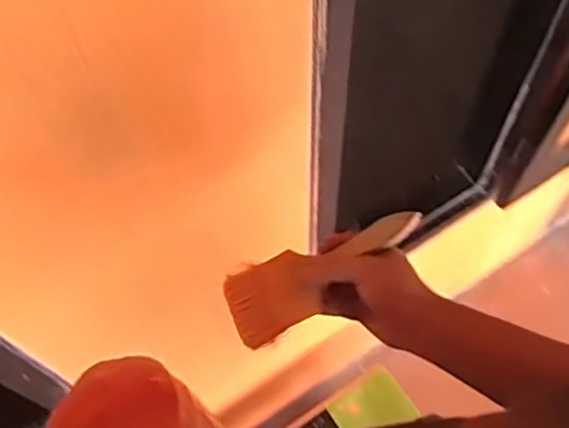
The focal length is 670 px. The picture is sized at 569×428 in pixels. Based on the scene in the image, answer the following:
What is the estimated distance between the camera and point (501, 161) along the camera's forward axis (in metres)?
1.217

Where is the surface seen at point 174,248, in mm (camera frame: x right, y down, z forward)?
(-206, 64, 1255)

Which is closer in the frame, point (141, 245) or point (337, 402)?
point (141, 245)

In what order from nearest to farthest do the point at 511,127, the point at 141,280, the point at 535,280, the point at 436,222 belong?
1. the point at 511,127
2. the point at 141,280
3. the point at 436,222
4. the point at 535,280

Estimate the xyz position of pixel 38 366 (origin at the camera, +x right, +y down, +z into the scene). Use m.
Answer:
(-0.287, 0.178, 0.781)

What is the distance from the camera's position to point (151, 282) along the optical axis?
127.3cm

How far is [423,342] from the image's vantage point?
1.805 feet

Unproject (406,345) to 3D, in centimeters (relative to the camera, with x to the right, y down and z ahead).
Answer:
(10.2, 11.0, 55.9)

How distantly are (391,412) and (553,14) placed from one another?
82.6cm

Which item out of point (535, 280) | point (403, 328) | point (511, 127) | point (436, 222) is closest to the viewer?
point (403, 328)

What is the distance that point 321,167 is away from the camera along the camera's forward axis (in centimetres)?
79.3

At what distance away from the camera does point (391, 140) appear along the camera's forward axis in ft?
4.522

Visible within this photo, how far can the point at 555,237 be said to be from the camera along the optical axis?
2.055 m

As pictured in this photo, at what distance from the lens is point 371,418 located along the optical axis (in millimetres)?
1382

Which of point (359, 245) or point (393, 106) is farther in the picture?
point (393, 106)

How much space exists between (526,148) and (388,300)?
28.11 inches

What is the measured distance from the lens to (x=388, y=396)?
4.528 ft

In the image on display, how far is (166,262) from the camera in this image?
1.260 metres

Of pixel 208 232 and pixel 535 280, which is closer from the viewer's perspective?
pixel 208 232

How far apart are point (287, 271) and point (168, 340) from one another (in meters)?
0.789

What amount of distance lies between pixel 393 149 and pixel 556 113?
1.196 ft

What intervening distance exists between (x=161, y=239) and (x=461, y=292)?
1.017 meters

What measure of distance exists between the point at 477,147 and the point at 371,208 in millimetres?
235
